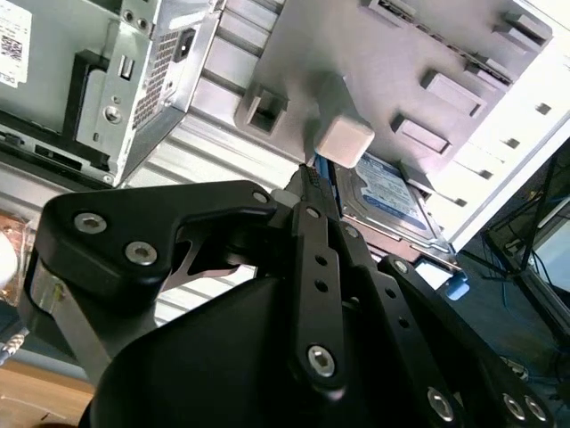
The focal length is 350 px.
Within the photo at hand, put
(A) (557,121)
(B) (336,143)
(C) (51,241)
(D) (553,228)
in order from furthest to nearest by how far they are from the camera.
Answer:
(D) (553,228), (A) (557,121), (B) (336,143), (C) (51,241)

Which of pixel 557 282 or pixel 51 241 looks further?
pixel 557 282

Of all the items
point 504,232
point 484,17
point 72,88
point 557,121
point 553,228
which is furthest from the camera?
point 504,232

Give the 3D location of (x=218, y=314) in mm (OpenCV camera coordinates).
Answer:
(-14, 22, 75)

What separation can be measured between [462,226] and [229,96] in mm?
302

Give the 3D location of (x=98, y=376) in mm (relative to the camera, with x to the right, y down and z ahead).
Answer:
(-37, 33, 69)

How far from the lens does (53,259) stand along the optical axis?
7.4cm

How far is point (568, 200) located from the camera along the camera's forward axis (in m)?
1.028

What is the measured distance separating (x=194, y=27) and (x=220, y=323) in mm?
279

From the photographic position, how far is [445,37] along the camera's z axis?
0.300m

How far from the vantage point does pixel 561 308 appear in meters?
1.020

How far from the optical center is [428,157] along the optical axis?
357 mm

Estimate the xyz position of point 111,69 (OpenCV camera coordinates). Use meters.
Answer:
(-0.085, -0.069, 0.172)

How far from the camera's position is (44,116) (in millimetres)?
198

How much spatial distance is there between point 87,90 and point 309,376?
0.182m

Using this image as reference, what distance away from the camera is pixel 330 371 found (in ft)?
0.215

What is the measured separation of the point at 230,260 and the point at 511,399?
83 mm

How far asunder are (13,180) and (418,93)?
0.448m

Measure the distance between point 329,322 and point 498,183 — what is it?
382mm

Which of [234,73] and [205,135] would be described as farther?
[205,135]

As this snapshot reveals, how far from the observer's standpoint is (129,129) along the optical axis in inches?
7.49

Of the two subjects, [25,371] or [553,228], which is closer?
[25,371]

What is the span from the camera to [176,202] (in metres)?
0.096
